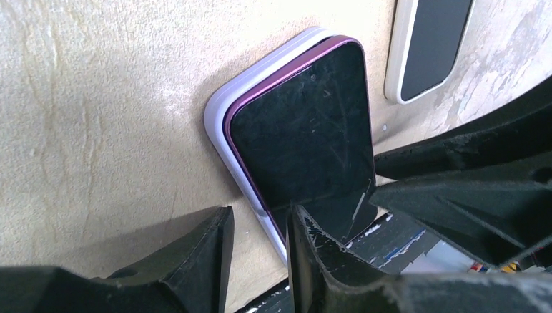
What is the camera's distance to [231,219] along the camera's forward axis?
134mm

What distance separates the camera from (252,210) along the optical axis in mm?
165

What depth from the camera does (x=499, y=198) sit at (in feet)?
0.50

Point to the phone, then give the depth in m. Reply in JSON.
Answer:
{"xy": [297, 136], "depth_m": 0.137}

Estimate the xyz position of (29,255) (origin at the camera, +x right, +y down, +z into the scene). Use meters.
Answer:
(-0.083, 0.033, 0.102)

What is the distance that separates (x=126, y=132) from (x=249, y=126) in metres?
0.04

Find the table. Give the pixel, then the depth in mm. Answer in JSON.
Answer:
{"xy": [76, 129], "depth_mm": 96}

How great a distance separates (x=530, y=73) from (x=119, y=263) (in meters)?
0.54

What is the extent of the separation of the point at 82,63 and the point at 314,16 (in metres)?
0.10

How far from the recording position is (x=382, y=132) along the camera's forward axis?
0.731 feet

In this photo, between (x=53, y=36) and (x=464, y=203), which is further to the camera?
(x=464, y=203)

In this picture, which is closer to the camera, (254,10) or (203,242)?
(203,242)

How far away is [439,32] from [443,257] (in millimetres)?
428

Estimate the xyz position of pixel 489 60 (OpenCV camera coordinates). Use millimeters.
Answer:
(212, -95, 303)

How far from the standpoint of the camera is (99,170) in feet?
0.35

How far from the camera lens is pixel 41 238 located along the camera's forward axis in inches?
4.03

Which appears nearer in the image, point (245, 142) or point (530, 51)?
point (245, 142)

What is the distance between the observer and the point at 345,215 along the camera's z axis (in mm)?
193

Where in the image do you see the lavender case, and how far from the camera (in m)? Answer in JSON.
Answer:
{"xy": [269, 74], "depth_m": 0.123}

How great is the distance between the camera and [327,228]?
187 millimetres
